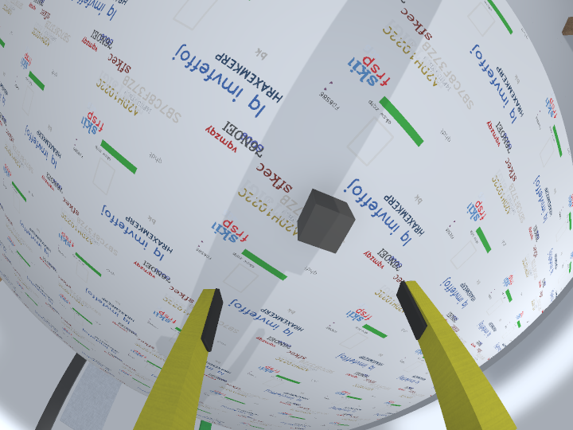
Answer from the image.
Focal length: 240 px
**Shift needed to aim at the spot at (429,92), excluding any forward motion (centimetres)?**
Right by 11.5 cm and up by 10.3 cm.

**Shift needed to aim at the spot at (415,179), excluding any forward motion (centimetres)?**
Right by 11.1 cm and up by 1.9 cm.

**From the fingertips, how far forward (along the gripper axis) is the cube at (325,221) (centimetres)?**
Approximately 8.4 cm.

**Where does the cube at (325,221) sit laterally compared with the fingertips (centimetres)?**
Right by 1.8 cm.

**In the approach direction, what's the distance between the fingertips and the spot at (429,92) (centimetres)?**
Approximately 12.0 cm.

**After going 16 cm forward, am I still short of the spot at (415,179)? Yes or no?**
No.

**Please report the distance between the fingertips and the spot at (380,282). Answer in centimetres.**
Approximately 18.4 cm.

